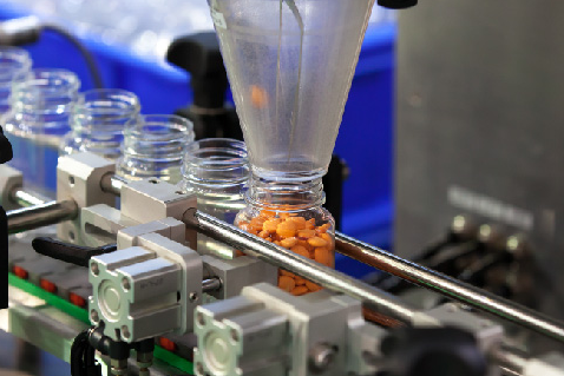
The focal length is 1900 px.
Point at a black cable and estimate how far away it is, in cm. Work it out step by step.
Location: (82, 51)
Endpoints: (50, 22), (104, 86)
Span in pixels = sqrt((104 - 50)^2 + (86 - 22)^2) = 84 px
True span ≈ 7.6 cm
Distance from the camera = focal length * true span / span in pixels = 1900 * 7.6 / 84 = 171.9 cm
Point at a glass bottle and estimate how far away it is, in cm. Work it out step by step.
Location: (40, 123)
Endpoints: (30, 184), (50, 68)
Span in pixels = sqrt((50 - 30)^2 + (184 - 68)^2) = 118 px
True span ≈ 9.0 cm
Distance from the camera = focal length * true span / span in pixels = 1900 * 9.0 / 118 = 144.9 cm
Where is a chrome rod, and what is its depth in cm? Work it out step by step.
Location: (300, 265)
Endpoints: (184, 213), (413, 317)
Span in pixels = sqrt((413 - 184)^2 + (317 - 213)^2) = 252 px
True span ≈ 14.2 cm
Distance from the camera = focal length * true span / span in pixels = 1900 * 14.2 / 252 = 107.1 cm
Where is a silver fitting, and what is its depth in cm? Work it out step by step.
Location: (275, 342)
Endpoints: (195, 349), (351, 336)
Span in pixels = sqrt((351 - 195)^2 + (349 - 336)^2) = 157 px
True span ≈ 8.3 cm
Distance from the camera = focal length * true span / span in pixels = 1900 * 8.3 / 157 = 100.4 cm
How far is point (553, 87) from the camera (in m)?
1.526
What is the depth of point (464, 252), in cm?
163.3
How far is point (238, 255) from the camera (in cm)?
113.6
